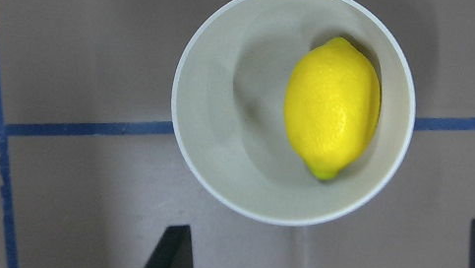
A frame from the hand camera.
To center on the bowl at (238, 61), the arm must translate left.
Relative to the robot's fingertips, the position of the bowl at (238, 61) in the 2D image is higher.
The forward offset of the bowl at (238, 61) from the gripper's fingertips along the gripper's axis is 187mm.
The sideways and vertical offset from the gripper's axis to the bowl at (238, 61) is 54mm left and 41mm up.
